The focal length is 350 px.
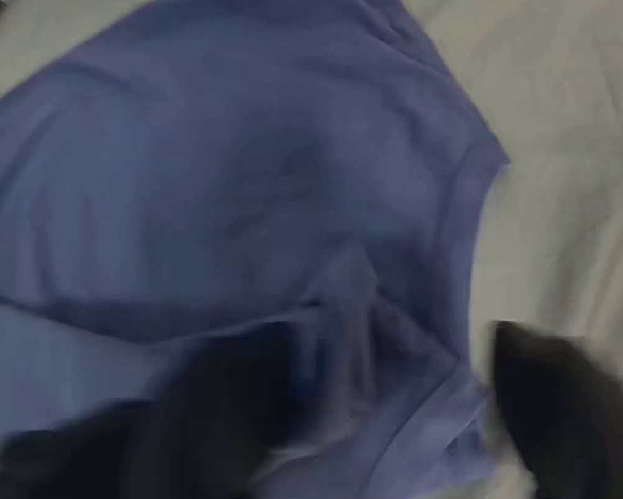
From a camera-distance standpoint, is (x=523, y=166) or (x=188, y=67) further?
(x=188, y=67)

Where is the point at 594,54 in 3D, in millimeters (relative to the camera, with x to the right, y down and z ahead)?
(177, -119, 147)

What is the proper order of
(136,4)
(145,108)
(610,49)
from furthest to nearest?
(136,4), (145,108), (610,49)

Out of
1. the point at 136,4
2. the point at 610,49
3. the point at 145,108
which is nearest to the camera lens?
the point at 610,49

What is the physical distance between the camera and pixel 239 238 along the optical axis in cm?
17.9

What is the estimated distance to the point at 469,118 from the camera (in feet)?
0.518

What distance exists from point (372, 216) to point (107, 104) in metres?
0.235

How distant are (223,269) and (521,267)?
14.7 centimetres

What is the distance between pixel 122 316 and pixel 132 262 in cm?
3.7

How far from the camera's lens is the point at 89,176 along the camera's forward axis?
0.227m

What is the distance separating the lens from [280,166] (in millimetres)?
183

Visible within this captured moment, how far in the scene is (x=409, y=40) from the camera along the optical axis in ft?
0.583

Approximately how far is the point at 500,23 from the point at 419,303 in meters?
0.184

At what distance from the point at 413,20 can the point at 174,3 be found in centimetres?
21.1

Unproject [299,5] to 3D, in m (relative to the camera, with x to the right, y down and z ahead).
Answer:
(-0.016, -0.166, 0.205)

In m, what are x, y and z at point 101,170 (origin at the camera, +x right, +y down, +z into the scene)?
(-0.153, -0.048, 0.225)

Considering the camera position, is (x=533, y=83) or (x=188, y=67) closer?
(x=533, y=83)

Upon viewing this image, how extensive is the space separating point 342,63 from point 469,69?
0.249 feet

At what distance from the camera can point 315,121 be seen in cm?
18.2

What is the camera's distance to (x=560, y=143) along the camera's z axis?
144 millimetres

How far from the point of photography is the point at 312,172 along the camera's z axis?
0.176 metres

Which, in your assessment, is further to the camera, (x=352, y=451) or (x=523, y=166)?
(x=352, y=451)

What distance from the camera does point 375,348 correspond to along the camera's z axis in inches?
7.37
